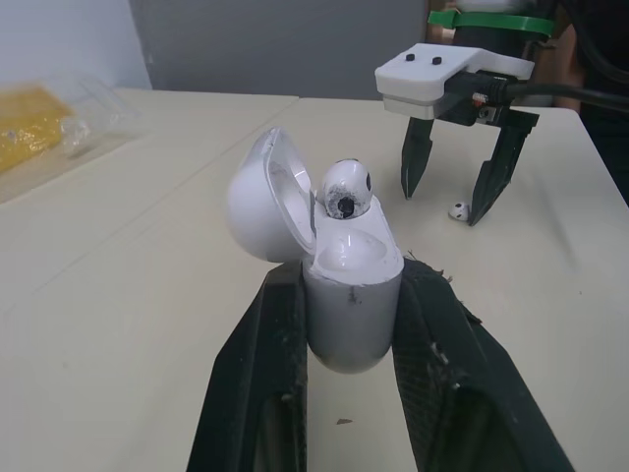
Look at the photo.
[INFO] more distant of the loose earbud seen at (458,210) / the white earbud case seen at (349,294): loose earbud
[INFO] lens-to-spot at (294,232) distance (cm): 7.7
[INFO] farther target (the spot at (466,216), the spot at (131,112)): spot at (131,112)
[INFO] farther from camera (the spot at (51,172) vs the spot at (324,303)): spot at (51,172)
[INFO] farther one between the spot at (574,197) and the spot at (443,59): spot at (574,197)
[INFO] measured distance the loose earbud seen at (458,210) to the white earbud case seen at (349,294) (cm): 25.1
